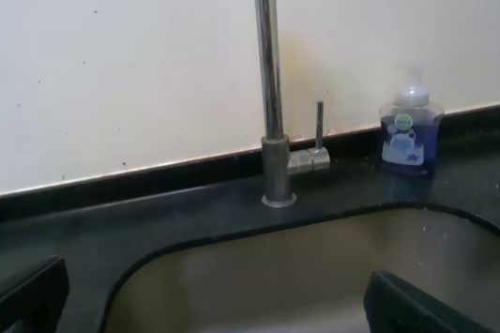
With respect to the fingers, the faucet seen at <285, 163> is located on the right.
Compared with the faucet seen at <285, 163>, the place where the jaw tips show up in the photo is lower.
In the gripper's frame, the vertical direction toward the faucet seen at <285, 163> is down.
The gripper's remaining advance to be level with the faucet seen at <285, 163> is 31.3 centimetres.
